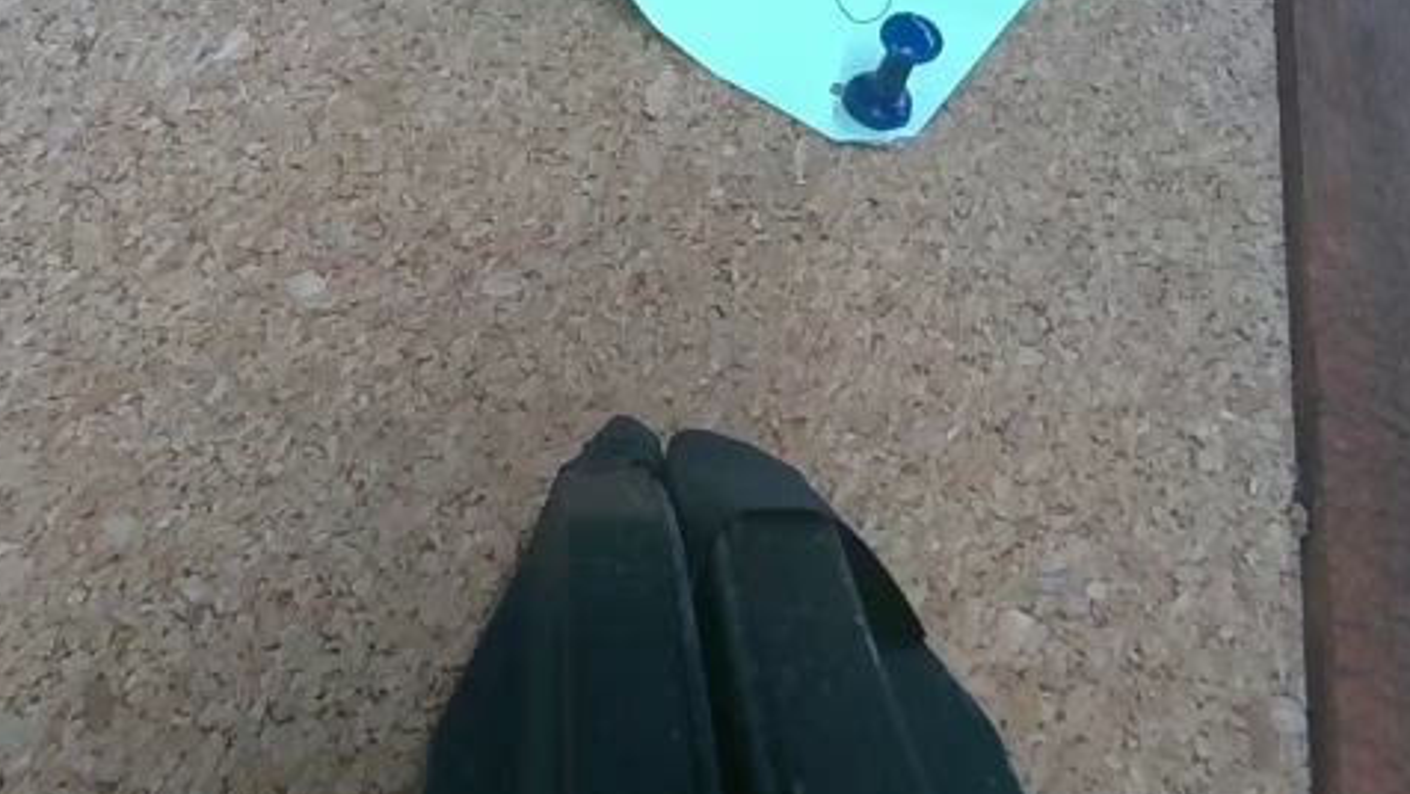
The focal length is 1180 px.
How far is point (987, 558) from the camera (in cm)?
10.4
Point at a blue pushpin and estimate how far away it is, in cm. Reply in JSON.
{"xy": [875, 96], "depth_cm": 13.2}
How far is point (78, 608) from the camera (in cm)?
9.7
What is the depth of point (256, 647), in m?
0.10
